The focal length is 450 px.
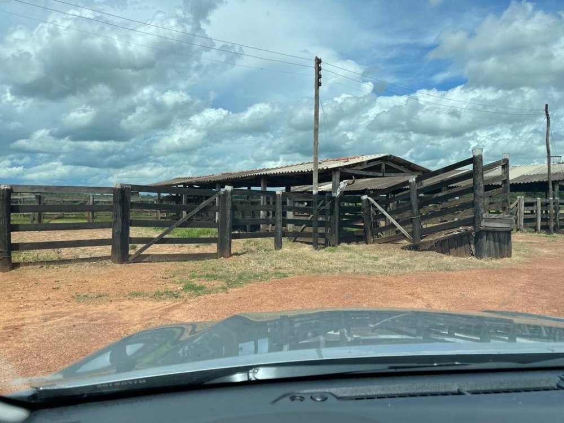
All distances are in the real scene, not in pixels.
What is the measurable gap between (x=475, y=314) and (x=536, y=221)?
21.7m

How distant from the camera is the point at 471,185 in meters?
11.6

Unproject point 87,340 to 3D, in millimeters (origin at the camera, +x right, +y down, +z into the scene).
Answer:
(-2128, 1407, 4871)

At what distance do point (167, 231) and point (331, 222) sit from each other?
18.7 feet

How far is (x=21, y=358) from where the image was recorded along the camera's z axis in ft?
14.0

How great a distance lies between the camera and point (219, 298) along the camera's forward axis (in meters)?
7.06

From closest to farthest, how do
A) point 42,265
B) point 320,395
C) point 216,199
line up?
point 320,395 → point 42,265 → point 216,199

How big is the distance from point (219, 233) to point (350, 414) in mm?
10118

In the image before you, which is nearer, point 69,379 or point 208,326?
point 69,379

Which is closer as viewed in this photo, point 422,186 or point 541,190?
point 422,186

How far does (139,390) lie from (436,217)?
11592 mm

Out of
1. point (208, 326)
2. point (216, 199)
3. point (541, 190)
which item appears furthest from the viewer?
point (541, 190)

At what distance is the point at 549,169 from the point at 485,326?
24.4 m

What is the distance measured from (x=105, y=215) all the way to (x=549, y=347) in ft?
88.8

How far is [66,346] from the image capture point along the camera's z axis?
4.68m

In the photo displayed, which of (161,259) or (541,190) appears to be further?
(541,190)

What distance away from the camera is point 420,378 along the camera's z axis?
1.93 meters

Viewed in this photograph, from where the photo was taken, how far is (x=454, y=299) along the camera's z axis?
7.15m

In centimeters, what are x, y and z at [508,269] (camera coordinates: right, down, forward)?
(507, 131, 998)

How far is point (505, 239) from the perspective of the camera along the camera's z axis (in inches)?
452

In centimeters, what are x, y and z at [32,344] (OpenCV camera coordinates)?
(-263, 140, 471)

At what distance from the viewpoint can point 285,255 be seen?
38.9ft

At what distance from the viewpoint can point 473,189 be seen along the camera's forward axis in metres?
11.4
